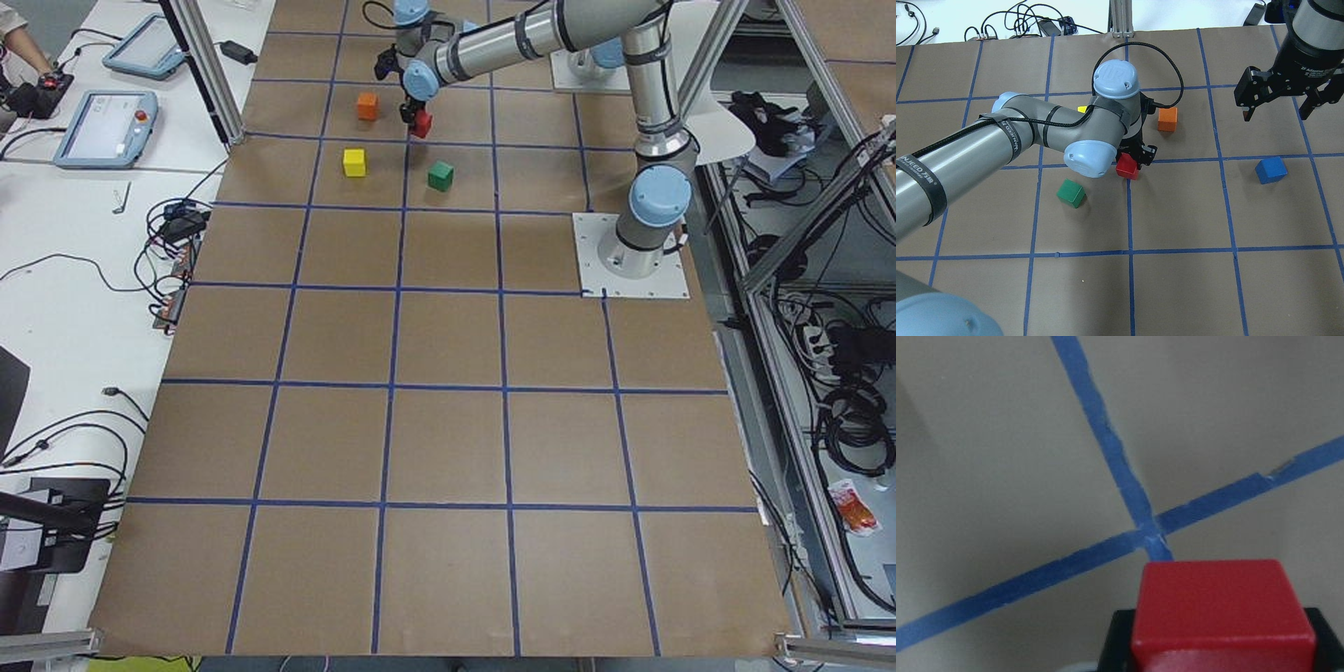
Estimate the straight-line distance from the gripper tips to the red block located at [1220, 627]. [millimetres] 30 millimetres
